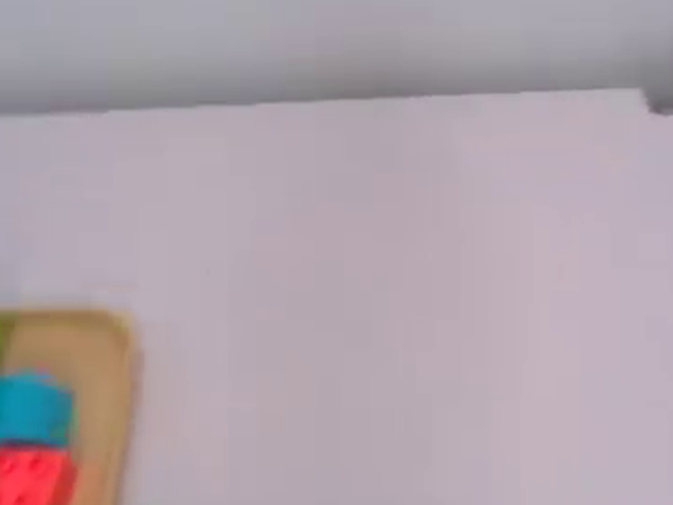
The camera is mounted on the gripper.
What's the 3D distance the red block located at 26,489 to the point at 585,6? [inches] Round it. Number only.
17
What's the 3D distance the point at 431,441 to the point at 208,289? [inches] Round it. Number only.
6
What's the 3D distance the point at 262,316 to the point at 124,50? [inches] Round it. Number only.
9
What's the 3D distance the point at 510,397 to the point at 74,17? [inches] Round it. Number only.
14
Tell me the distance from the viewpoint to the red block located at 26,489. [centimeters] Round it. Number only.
30
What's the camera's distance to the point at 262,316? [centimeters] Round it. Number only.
38
